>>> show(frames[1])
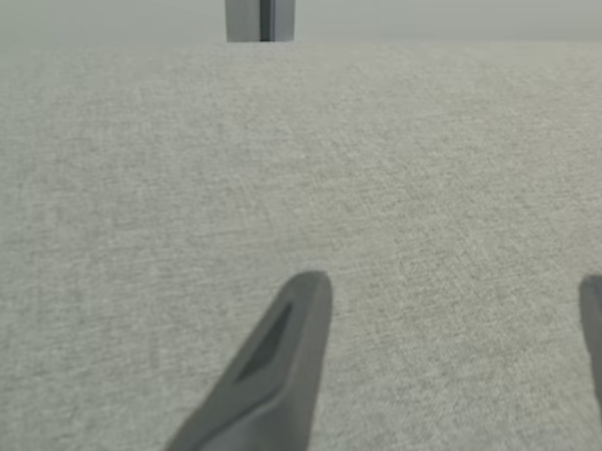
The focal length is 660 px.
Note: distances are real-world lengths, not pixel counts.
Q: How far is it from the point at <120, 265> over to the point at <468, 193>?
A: 11.2 centimetres.
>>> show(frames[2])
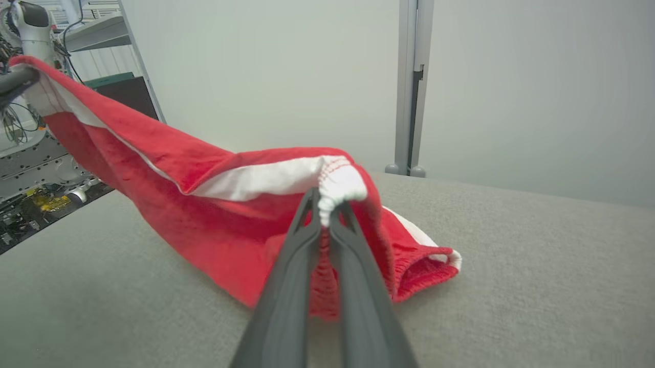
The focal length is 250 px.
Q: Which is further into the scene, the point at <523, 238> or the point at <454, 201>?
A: The point at <454, 201>.
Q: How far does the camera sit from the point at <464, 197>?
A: 34.0 centimetres.
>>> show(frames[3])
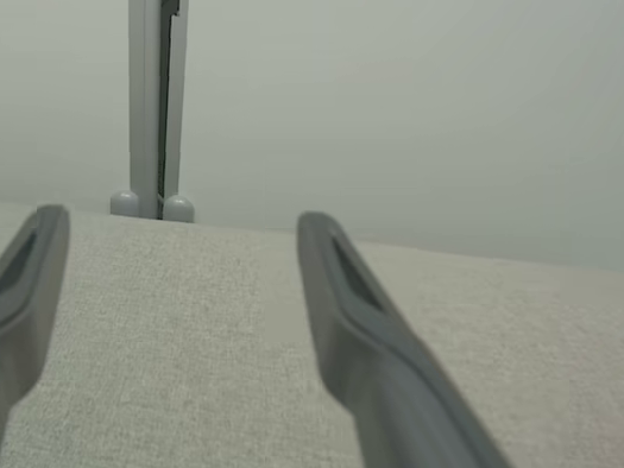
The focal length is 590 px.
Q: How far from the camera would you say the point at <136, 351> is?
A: 29.5 centimetres.
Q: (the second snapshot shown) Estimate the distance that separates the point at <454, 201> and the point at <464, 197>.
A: 2.0 centimetres.
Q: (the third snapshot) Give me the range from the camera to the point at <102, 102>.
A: 66.0 centimetres.
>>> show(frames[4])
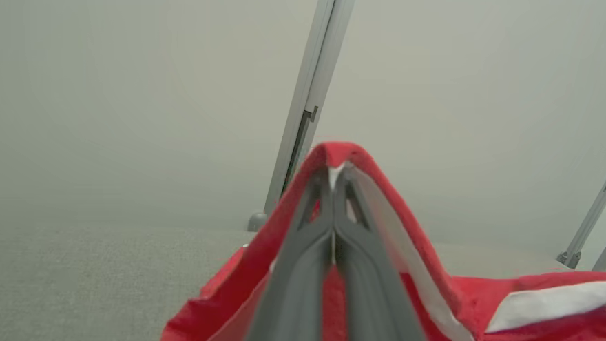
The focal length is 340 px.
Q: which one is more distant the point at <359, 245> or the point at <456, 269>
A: The point at <456, 269>.
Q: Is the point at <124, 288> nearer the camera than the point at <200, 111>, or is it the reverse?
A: The point at <124, 288>.
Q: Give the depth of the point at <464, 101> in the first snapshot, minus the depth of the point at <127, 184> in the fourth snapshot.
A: -38.6 centimetres.
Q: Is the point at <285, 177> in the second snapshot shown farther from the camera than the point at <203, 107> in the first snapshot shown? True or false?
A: False.
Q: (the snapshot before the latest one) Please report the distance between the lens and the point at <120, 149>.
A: 69.1 centimetres.
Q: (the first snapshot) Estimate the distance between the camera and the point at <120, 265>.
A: 19.8 centimetres.
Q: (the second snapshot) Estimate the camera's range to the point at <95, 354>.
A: 19.8 centimetres.
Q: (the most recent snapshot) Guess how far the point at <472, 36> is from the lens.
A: 70.3 centimetres.
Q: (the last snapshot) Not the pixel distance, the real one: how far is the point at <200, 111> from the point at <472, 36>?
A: 60.0 centimetres.
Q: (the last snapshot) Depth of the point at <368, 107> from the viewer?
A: 72.6 centimetres.
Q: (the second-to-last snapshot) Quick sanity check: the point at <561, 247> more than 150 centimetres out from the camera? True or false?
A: False.
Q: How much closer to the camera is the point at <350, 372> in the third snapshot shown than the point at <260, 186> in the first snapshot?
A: 14.2 centimetres.
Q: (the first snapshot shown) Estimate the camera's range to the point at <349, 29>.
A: 66.2 centimetres.
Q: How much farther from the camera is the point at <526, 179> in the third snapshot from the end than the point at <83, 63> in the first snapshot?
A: 25.8 centimetres.
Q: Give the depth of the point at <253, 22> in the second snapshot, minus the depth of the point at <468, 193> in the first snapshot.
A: 47.3 centimetres.
